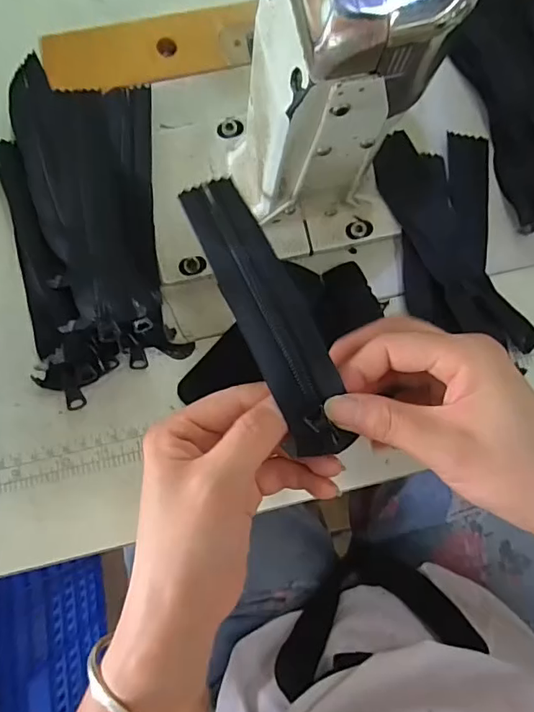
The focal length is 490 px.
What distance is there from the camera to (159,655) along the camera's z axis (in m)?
0.208

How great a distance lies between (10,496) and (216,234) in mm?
204

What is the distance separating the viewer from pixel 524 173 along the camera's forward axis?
0.332 meters

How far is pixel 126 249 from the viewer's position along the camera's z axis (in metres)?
0.310

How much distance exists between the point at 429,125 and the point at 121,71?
213 millimetres

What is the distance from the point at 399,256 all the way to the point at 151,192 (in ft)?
0.554

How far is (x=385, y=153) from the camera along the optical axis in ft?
1.080

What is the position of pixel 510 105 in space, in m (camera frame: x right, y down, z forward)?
(0.164, -0.168, 0.332)

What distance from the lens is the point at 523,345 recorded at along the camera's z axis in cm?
31.9

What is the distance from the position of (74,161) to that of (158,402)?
0.536 ft

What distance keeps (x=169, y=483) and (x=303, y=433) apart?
6.7 centimetres

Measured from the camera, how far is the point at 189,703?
238 mm

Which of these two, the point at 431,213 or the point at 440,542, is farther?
the point at 440,542

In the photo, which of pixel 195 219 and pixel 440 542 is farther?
pixel 440 542

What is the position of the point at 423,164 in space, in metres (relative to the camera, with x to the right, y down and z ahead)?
(0.105, -0.128, 0.329)

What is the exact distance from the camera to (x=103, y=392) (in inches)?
12.45

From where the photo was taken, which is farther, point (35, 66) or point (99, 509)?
point (35, 66)

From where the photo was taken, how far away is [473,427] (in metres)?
0.212

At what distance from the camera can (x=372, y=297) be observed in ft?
1.075

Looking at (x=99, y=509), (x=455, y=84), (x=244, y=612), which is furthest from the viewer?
(x=244, y=612)

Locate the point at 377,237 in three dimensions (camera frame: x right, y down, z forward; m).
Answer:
(0.073, -0.079, 0.329)

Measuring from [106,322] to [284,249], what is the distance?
0.122m

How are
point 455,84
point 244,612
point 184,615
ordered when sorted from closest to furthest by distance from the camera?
point 184,615 < point 455,84 < point 244,612
